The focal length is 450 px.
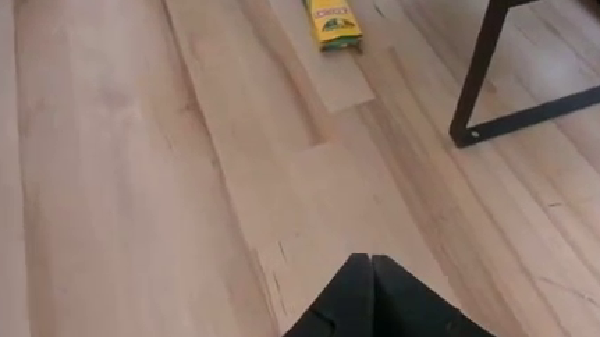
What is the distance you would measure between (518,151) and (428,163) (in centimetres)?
7.1

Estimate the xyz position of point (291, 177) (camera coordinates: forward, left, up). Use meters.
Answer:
(0.329, 0.005, -0.007)

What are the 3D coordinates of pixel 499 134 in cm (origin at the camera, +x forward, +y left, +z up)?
(33.9, -15.4, 2.6)

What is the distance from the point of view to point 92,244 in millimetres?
309

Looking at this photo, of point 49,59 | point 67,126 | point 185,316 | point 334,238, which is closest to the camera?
point 185,316

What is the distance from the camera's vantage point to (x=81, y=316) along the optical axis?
0.281m

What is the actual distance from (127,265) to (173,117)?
125 mm

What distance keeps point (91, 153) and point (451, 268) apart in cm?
27.5

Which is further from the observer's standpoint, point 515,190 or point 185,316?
point 515,190

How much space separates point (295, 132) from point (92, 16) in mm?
243

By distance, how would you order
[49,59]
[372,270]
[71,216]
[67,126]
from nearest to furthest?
[372,270]
[71,216]
[67,126]
[49,59]

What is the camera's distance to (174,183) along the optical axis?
333mm

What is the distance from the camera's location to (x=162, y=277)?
29.2 centimetres

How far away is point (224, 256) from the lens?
0.297m

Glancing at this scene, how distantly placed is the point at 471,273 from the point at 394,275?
21.5 cm

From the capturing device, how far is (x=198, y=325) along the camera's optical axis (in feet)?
0.896

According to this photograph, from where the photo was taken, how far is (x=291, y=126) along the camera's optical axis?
357 mm

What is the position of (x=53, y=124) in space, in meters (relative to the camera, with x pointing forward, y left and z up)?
(0.371, 0.193, 0.034)

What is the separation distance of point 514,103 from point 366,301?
1.090ft

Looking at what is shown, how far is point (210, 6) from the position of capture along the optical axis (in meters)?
0.446

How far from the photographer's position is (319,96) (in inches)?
14.65

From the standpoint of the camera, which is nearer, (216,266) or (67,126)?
(216,266)
